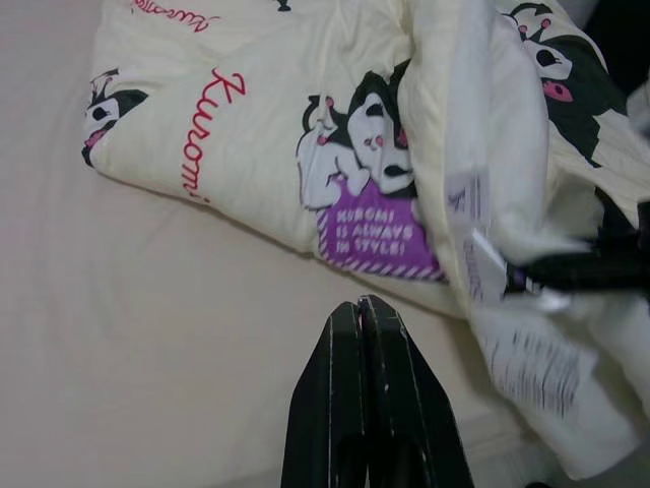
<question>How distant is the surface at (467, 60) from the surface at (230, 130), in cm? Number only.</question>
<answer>23.3</answer>
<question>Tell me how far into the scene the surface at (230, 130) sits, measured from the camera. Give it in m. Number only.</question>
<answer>0.424</answer>
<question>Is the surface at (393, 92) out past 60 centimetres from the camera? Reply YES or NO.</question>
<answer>NO</answer>
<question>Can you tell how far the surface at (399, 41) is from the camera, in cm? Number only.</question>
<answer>46.0</answer>
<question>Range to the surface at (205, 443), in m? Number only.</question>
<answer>0.359</answer>
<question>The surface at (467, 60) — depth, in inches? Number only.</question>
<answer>13.3</answer>
